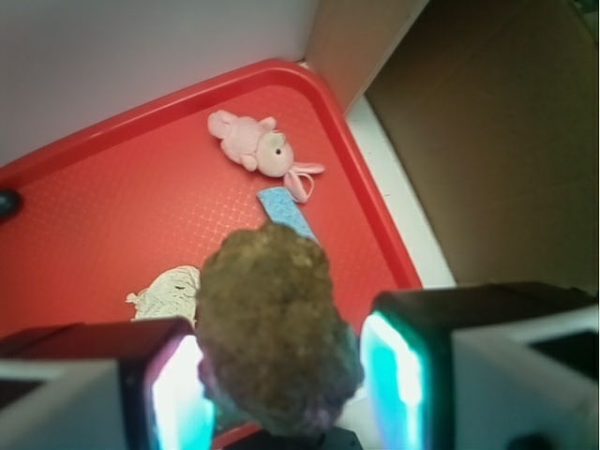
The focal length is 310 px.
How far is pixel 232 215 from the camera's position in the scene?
0.276m

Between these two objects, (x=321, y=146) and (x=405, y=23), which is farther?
(x=321, y=146)

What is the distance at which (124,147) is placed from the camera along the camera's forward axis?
272 millimetres

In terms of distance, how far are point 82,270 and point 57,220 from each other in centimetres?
4.9

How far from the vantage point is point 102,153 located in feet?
0.883

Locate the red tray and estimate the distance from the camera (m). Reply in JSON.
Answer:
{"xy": [112, 217], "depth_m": 0.265}

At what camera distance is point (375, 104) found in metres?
0.297

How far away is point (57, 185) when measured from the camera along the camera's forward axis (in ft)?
0.862

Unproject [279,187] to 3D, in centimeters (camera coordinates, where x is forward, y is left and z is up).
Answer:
(26.2, 0.4, 3.5)

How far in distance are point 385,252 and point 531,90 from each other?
166 mm

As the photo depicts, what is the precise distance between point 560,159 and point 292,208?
0.597 ft

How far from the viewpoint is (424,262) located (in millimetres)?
299

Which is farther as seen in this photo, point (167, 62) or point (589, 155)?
point (167, 62)

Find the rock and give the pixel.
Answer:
[273, 328]

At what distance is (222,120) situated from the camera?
24.9cm

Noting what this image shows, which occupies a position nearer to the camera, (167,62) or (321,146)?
(167,62)

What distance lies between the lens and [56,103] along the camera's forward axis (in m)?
0.219

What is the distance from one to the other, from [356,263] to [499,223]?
118 mm

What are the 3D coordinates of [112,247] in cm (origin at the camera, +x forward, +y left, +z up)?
(26.3, 15.0, -1.5)
